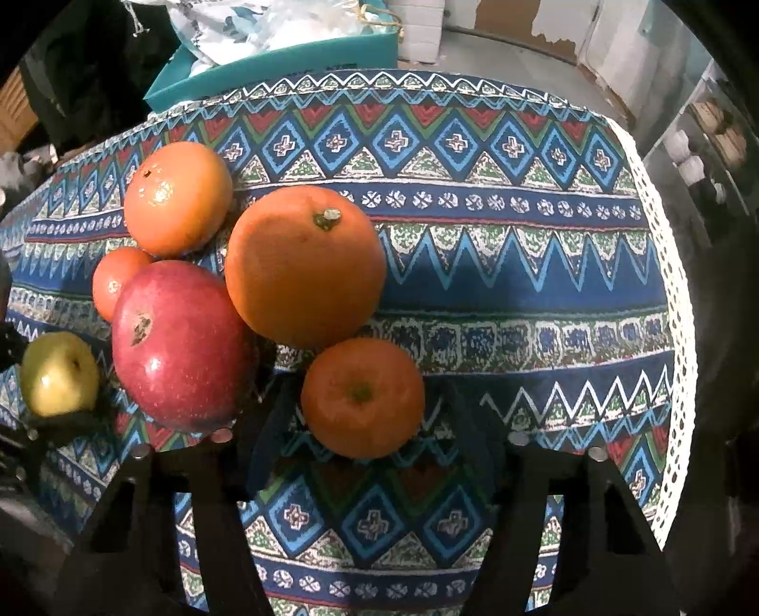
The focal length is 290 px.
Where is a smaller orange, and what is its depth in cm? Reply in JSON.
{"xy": [362, 396], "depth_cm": 8.9}
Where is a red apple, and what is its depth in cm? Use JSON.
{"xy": [185, 354], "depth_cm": 8.5}
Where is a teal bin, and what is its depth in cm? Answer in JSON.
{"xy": [254, 69], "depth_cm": 24.8}
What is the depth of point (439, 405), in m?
0.122
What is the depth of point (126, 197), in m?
0.111
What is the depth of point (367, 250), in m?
0.100
